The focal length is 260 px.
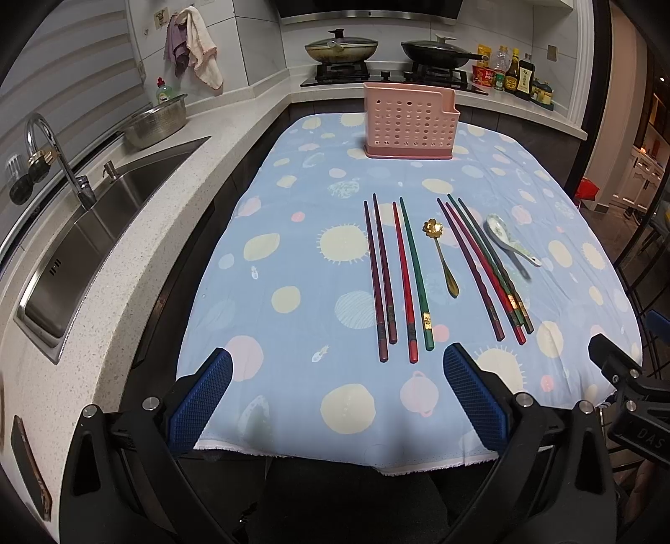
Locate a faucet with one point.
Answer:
[50,155]

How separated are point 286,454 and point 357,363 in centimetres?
10.7

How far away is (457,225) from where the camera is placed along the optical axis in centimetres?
33.2

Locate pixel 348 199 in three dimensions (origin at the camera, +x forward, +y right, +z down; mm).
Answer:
(376, 19, -108)

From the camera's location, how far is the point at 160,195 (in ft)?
1.137

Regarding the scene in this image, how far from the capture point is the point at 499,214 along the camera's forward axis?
1.119 feet

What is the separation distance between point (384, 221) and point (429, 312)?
147 mm

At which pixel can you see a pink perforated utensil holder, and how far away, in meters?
(410, 121), 0.399 meters

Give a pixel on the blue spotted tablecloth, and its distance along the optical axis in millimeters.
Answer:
(293,259), 309 millimeters

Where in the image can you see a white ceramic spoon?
(509, 238)

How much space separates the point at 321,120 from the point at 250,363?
61.4 centimetres

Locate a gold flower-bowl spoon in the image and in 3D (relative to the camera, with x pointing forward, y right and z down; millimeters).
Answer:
(443, 259), at (294, 131, -15)

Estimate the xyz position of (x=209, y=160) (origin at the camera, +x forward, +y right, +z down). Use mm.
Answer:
(406, -235, -208)

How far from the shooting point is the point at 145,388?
0.215 meters

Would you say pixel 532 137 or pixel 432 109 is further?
pixel 532 137

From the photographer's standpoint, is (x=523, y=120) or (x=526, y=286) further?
(x=523, y=120)

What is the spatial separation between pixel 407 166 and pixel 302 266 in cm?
28.9

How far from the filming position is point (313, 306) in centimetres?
26.7

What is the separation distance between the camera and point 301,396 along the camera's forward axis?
0.208 metres

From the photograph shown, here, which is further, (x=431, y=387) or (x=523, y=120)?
(x=523, y=120)

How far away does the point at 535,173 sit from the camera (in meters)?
0.433

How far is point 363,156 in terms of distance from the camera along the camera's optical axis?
0.466 m

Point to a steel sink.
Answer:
(96,234)
